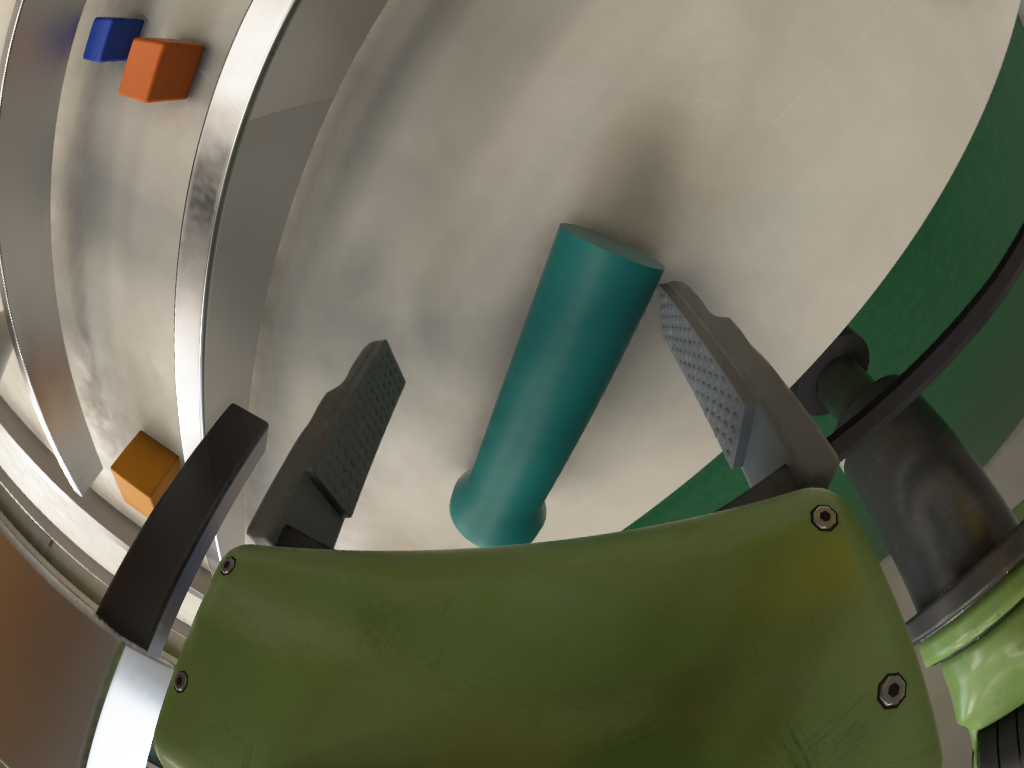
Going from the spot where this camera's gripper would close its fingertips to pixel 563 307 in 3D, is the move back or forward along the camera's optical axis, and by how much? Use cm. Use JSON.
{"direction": "back", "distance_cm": 2.1}

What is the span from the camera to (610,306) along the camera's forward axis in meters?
0.119

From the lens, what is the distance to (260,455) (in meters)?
0.123

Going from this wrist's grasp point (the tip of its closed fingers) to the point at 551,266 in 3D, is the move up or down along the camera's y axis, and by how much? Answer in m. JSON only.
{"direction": "up", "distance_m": 0.021}

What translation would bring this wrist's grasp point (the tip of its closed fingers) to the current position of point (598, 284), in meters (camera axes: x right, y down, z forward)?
(0.023, -0.013, -0.029)

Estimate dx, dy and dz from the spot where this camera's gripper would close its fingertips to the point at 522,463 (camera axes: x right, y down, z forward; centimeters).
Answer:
(0.0, 5.1, 1.3)

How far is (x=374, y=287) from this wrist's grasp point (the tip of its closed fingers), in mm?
71

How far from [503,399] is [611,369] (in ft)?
0.147

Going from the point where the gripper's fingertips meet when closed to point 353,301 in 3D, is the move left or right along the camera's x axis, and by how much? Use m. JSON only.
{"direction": "left", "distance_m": 0.076}

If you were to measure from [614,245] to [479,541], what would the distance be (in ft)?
0.484

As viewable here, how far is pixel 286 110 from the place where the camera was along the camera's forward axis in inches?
2.99

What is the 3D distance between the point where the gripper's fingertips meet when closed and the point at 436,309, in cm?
4.5

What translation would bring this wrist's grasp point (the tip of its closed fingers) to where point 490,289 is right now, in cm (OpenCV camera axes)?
(-1.3, -2.1, 1.5)

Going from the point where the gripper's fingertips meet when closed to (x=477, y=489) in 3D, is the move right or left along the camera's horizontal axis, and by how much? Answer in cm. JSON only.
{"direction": "left", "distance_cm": 2.0}

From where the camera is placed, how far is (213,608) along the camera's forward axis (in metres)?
0.045

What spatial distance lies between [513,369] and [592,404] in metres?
0.033

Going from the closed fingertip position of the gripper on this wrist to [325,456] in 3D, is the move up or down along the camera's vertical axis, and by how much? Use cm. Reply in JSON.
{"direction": "down", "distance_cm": 3.8}

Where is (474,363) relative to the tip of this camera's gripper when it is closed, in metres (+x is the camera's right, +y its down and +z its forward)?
(-0.022, 0.009, 0.037)

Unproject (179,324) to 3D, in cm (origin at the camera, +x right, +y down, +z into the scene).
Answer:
(-11.1, -2.0, 9.6)

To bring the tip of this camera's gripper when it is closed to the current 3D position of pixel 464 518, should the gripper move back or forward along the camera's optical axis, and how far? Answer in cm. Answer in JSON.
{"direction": "forward", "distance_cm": 3.9}
